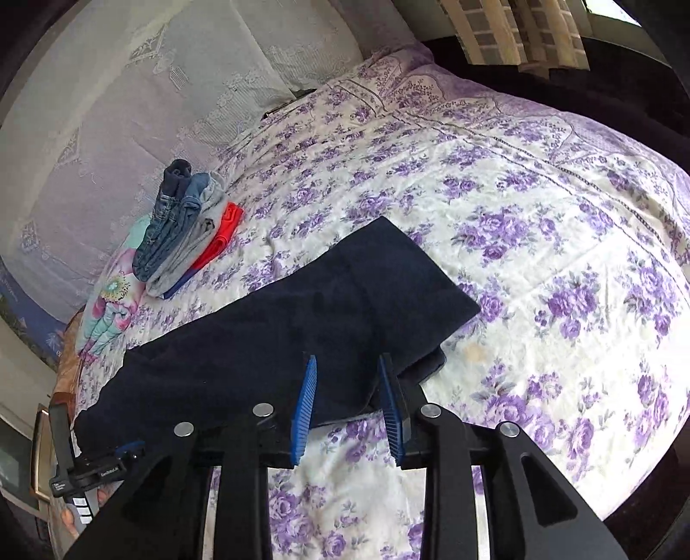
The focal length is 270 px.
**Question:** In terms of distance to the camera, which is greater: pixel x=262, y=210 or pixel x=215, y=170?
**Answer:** pixel x=215, y=170

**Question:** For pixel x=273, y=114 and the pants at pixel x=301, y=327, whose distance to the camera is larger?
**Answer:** pixel x=273, y=114

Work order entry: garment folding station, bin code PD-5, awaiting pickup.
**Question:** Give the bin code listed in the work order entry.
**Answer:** The bin code is PD-5.

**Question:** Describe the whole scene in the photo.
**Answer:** A two-jawed gripper with blue inner pads is held over a bed covered in a white sheet with purple flowers. A dark piece of clothing is laid out in front of it, and a stack of folded clothes sits farther back. A pale lacy cloth hangs or drapes behind the bed, and a patterned curtain is visible at the top right.

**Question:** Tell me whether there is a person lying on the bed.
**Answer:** No, nobody is.

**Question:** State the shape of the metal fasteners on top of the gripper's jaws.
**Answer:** Round

